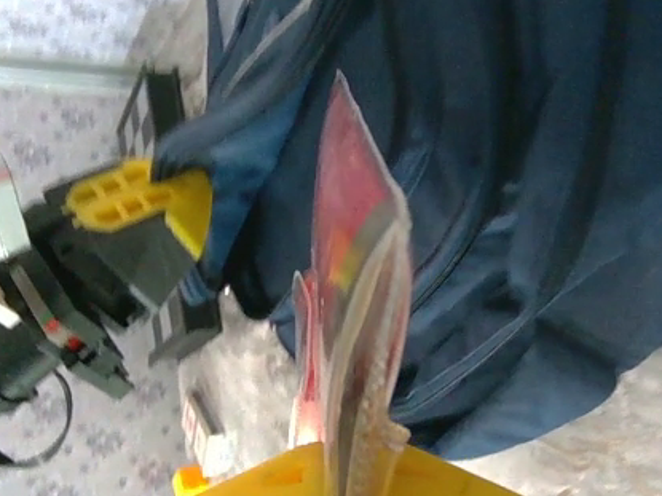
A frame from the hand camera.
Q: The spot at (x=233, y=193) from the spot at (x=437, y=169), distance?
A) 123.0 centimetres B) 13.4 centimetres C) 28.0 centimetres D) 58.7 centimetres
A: B
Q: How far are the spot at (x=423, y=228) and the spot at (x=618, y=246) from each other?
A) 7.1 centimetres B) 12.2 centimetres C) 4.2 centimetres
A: A
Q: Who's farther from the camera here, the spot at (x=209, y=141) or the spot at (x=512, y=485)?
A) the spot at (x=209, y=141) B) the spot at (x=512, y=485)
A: B
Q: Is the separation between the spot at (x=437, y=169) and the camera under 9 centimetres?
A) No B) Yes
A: A
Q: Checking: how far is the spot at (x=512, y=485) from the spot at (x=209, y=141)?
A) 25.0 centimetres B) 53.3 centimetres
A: A
